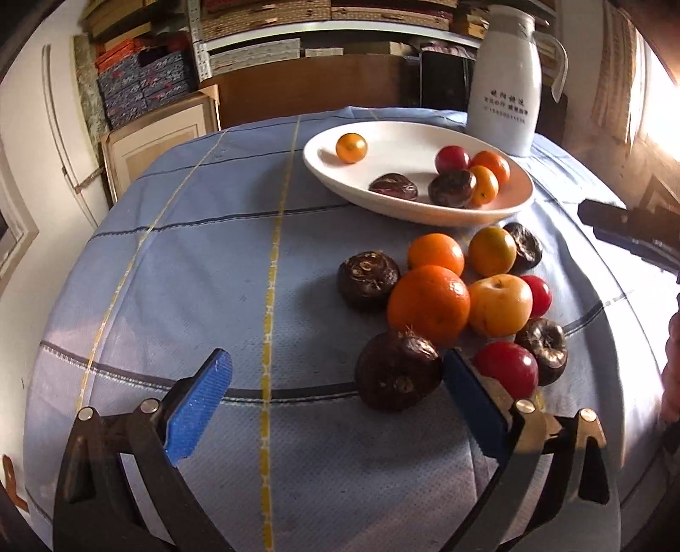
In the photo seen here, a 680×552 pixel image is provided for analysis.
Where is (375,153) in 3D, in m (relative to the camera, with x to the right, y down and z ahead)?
(0.049, -0.160, 0.303)

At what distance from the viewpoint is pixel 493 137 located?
352 mm

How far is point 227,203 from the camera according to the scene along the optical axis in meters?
0.255

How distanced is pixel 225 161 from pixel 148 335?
292 millimetres

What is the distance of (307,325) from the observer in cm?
15.6

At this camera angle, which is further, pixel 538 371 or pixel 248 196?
pixel 248 196

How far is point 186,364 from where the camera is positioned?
5.46 inches

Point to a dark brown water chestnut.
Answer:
(398, 370)

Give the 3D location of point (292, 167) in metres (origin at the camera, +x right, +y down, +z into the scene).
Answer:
(-0.055, -0.142, 0.305)

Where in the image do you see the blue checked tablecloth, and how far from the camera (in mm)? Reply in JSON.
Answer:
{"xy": [191, 263], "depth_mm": 197}

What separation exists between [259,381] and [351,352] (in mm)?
55

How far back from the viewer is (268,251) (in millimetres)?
202

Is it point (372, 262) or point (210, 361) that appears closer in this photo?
point (210, 361)

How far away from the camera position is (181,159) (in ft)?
1.244

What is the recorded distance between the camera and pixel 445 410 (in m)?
0.116

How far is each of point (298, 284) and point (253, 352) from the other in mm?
56

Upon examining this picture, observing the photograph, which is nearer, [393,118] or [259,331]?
[259,331]

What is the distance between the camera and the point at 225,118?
89.4cm

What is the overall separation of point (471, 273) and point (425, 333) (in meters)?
0.084
